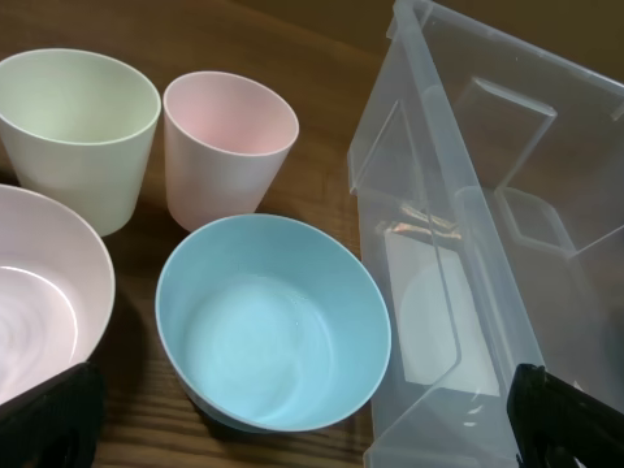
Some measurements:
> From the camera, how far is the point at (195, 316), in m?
0.235 m
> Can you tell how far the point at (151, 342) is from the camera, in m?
0.221 m
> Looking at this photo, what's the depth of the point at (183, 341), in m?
0.224 m
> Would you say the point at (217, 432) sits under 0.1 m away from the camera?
No
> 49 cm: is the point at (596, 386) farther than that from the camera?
No
